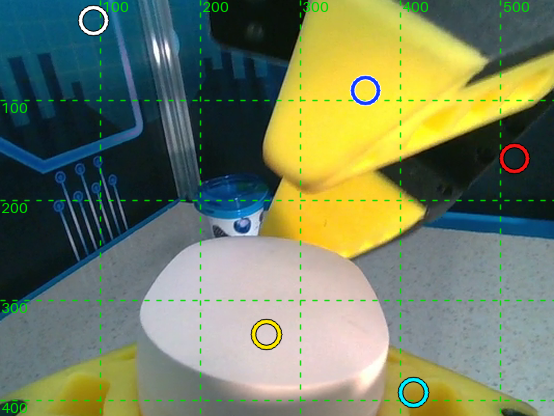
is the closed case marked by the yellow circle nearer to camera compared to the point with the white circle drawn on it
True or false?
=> true
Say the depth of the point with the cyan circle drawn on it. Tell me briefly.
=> 0.067 metres.
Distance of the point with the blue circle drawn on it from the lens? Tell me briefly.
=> 0.072 metres.
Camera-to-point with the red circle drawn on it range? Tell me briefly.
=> 0.581 metres from the camera.
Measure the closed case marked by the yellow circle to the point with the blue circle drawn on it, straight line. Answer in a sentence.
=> The distance is about 0.045 metres.
